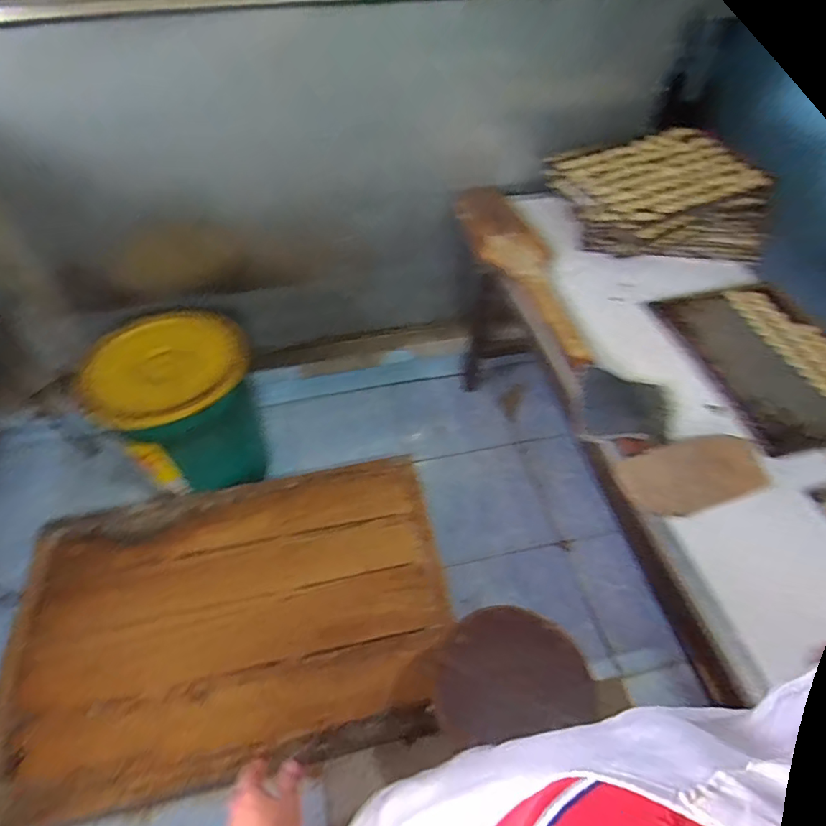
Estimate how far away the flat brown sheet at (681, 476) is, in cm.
90.8
